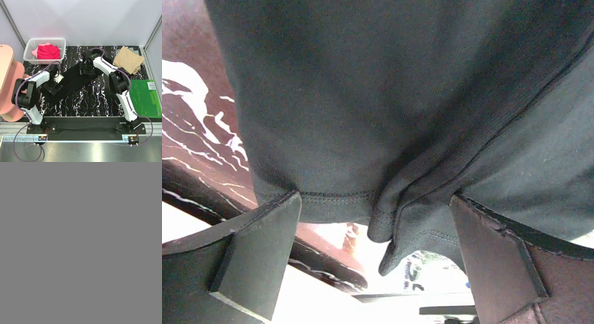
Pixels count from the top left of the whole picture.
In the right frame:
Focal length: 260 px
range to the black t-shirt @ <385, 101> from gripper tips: 6cm
